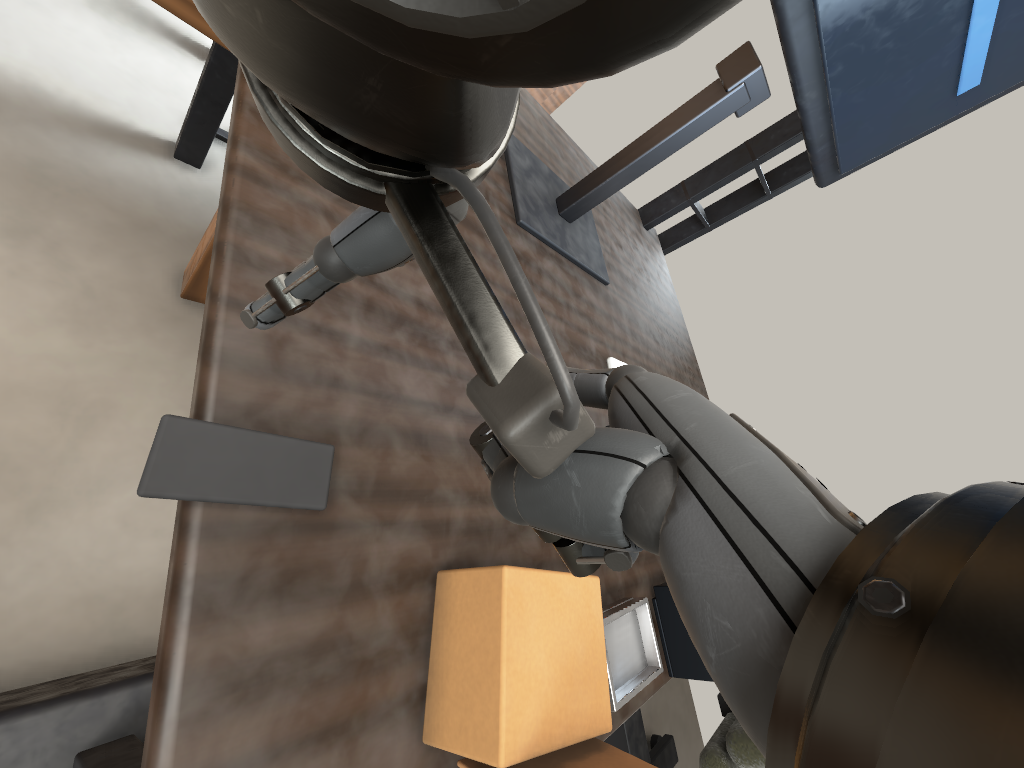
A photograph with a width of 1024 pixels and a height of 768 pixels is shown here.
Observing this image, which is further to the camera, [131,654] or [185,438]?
[131,654]

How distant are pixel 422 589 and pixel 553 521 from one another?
1.247ft

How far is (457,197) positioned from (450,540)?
414mm

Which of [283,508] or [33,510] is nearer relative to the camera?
[283,508]

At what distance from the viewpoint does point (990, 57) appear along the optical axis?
0.696 metres

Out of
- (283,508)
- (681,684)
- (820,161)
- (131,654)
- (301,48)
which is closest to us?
(301,48)

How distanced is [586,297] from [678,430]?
911mm

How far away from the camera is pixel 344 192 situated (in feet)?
0.334

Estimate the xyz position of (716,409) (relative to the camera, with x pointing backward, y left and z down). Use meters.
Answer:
(-0.090, -0.045, 0.006)

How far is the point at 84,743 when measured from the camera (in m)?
0.546

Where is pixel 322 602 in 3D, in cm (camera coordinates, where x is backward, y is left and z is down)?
(-34.1, 15.8, 18.2)

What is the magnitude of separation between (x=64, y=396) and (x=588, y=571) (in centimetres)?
111.5

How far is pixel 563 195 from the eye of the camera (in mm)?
952

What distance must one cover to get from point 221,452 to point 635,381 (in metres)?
0.335

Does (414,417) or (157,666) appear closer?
(157,666)

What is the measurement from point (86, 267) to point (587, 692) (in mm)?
1230

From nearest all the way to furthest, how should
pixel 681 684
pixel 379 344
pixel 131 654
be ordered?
pixel 379 344 < pixel 131 654 < pixel 681 684

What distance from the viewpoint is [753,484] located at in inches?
2.57

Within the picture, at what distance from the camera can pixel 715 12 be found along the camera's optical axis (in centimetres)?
3.7

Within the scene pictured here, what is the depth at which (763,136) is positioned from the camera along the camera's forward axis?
1.349 metres

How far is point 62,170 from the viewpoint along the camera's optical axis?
0.907 metres

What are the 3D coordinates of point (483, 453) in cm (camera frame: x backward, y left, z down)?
(-12.9, 0.9, 2.2)

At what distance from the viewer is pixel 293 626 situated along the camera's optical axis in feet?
1.053
